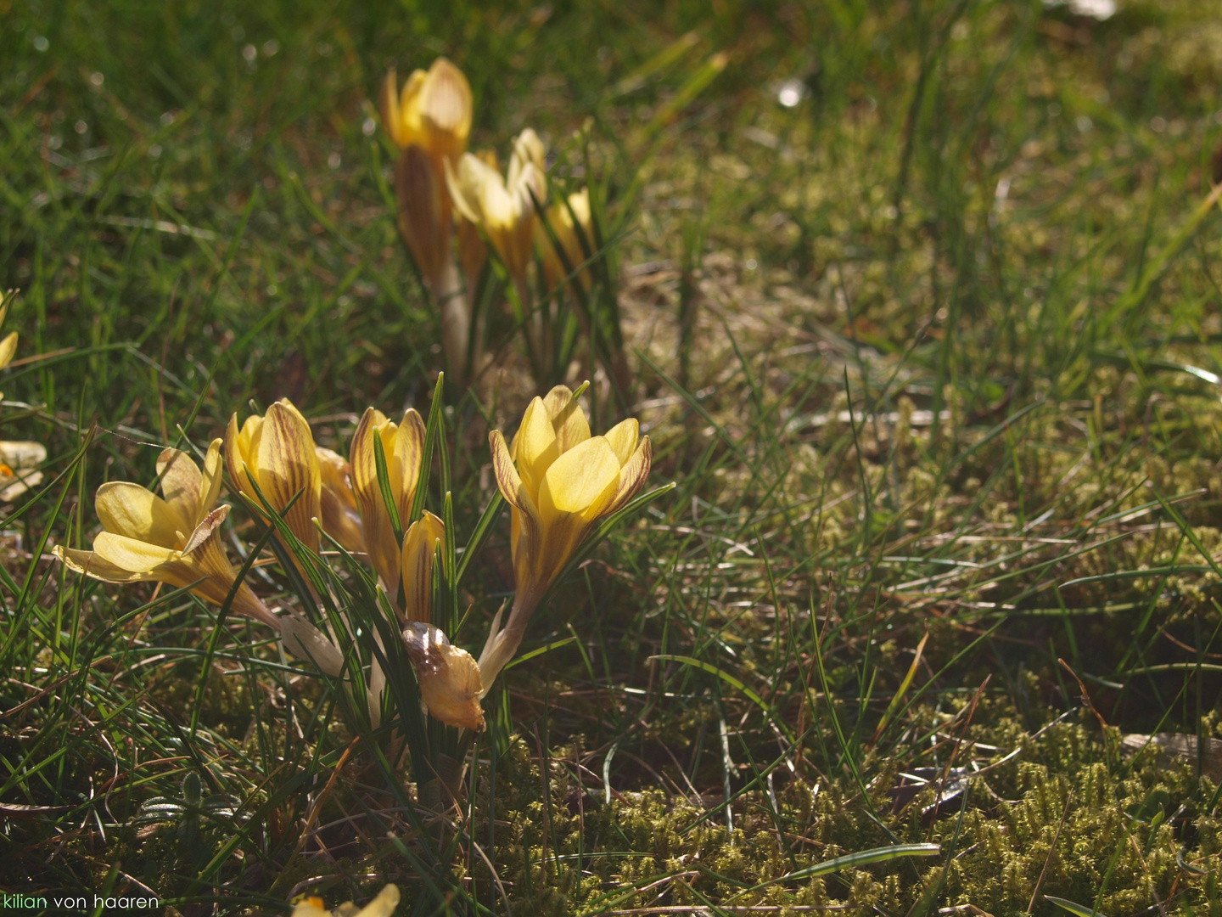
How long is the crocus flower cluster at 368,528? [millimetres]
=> About 123 millimetres.
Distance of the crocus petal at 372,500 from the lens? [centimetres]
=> About 27.3 centimetres.
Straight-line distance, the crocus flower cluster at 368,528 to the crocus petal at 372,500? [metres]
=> About 0.006 metres.
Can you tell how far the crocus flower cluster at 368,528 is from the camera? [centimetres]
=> About 27.5 centimetres.
